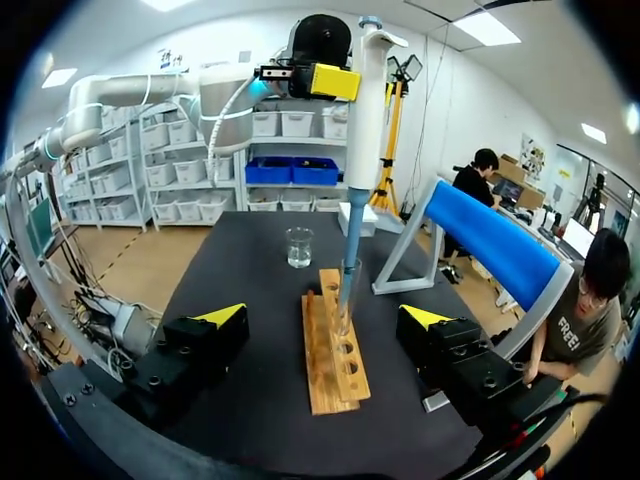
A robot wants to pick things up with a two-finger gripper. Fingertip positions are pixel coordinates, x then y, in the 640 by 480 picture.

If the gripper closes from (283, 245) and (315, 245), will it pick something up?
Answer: Yes

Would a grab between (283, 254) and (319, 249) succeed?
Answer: Yes

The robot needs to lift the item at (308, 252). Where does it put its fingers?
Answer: [[282, 244], [316, 245]]

